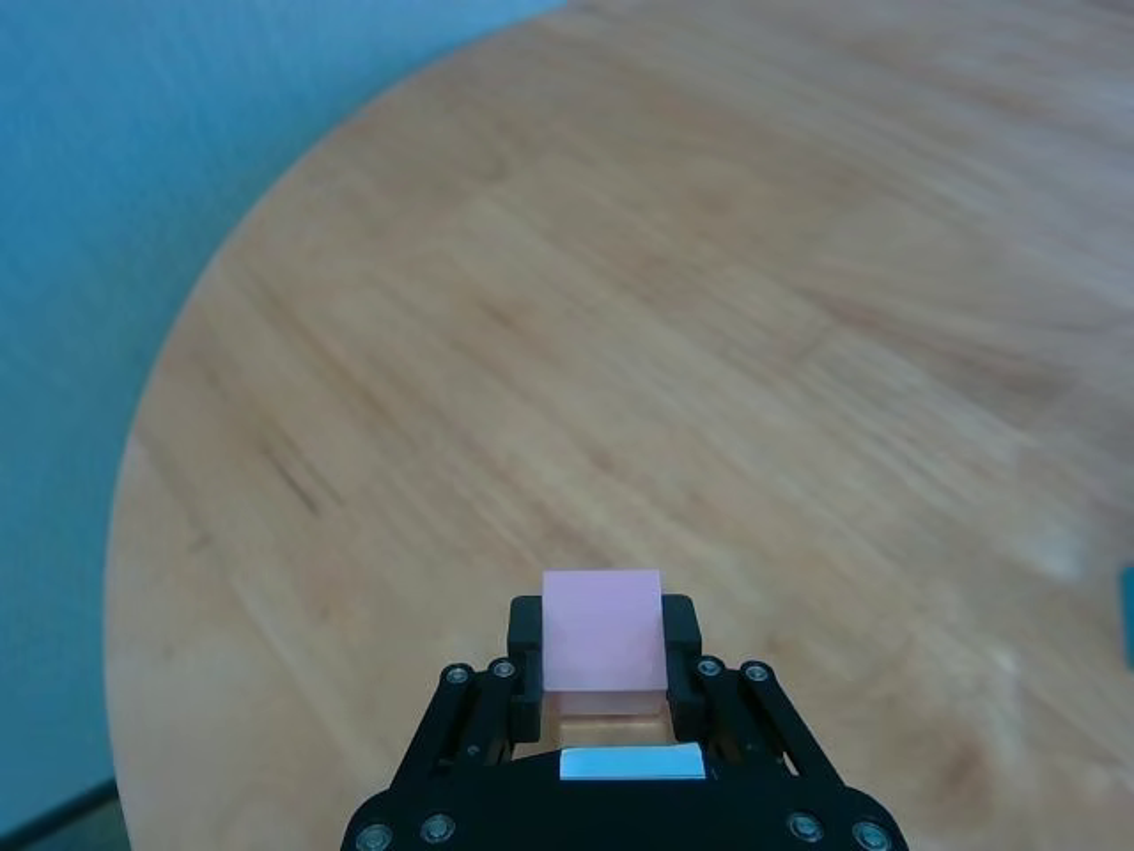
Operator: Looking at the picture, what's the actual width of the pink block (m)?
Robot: 0.029 m
